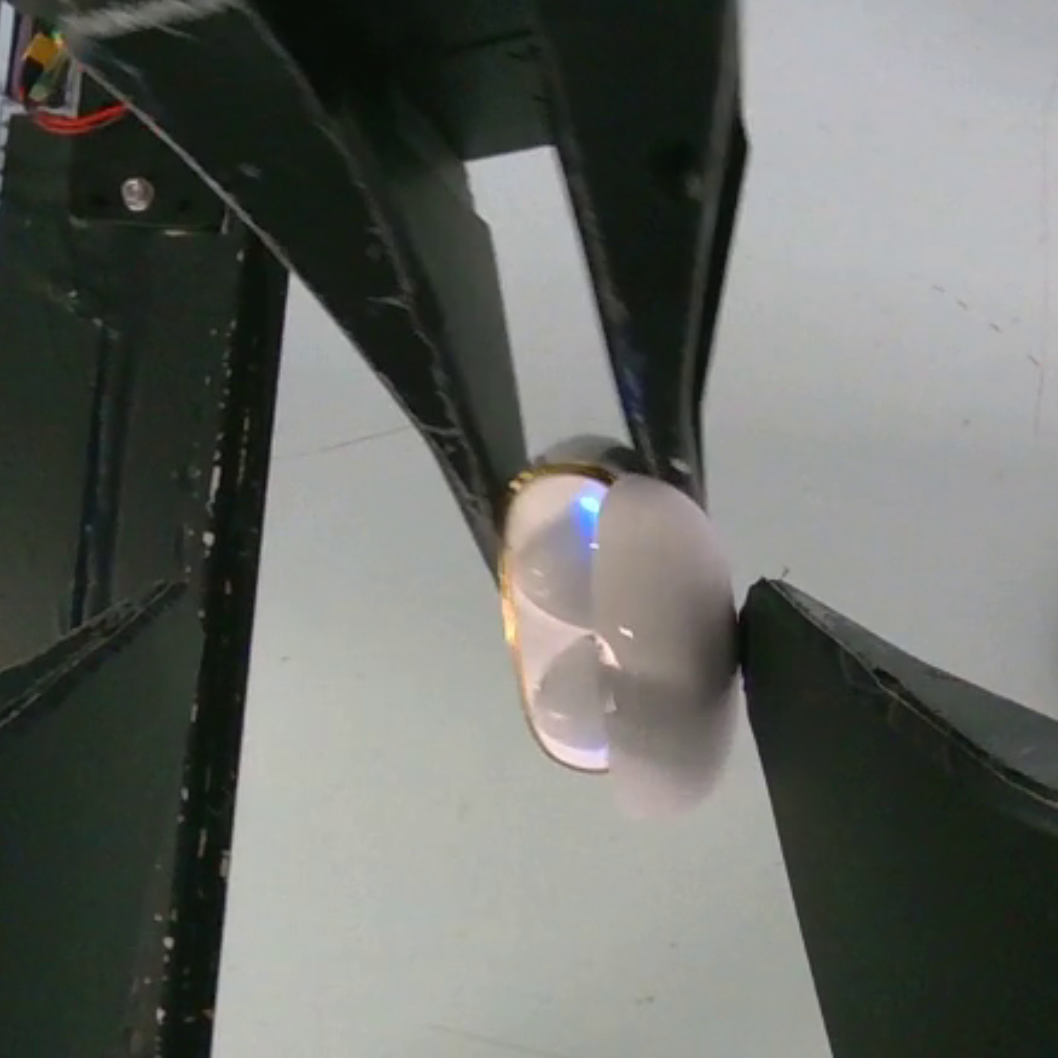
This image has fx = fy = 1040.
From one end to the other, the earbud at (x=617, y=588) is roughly 5.7 centimetres.
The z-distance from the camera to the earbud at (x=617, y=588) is 14.5 centimetres.
